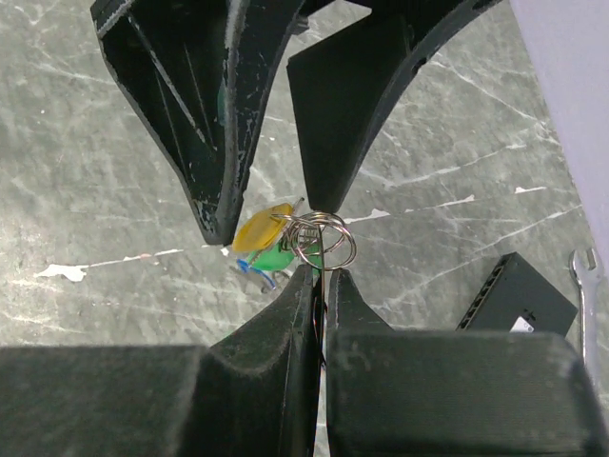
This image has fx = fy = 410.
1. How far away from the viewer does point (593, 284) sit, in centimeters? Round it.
47 cm.
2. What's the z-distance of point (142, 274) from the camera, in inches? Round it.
15 in.
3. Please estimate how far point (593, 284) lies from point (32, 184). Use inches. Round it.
24 in.
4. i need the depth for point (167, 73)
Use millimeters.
134 mm.
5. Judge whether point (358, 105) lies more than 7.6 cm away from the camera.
Yes.
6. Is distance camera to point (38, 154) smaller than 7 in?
No.
